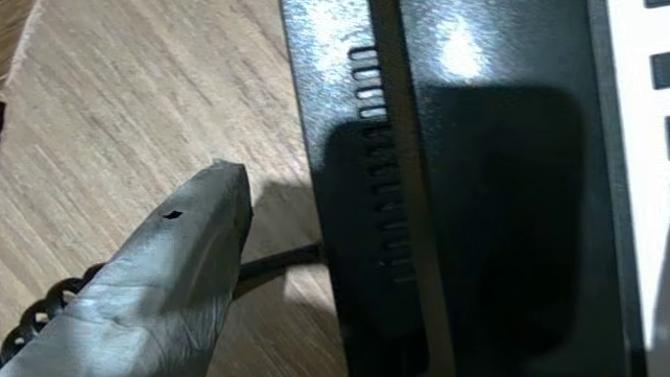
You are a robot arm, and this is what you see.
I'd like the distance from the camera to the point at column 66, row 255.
19.9 centimeters.

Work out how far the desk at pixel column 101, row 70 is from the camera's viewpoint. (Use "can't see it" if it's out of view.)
19.9 centimeters.

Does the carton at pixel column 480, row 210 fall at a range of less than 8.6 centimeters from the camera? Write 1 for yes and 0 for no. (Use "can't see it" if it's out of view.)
can't see it

